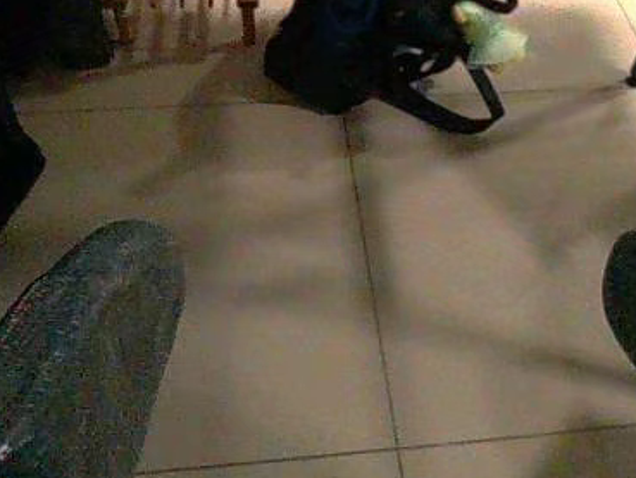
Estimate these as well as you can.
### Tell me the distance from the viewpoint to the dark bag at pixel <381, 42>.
~40.0 inches.

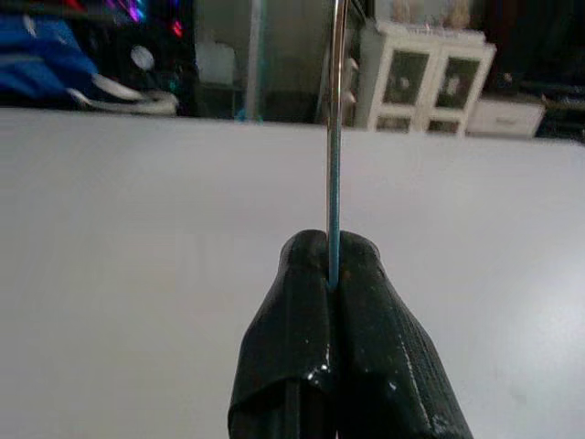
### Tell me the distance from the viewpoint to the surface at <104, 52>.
~33.4 inches.

